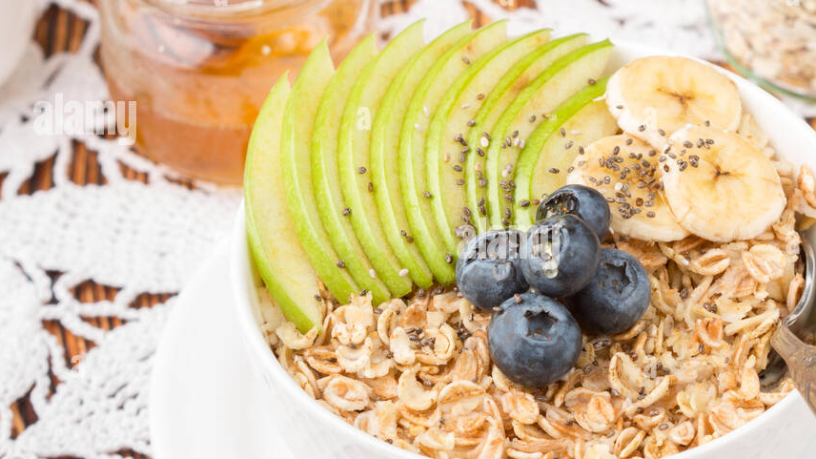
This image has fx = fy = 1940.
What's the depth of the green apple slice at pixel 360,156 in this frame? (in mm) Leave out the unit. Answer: 432
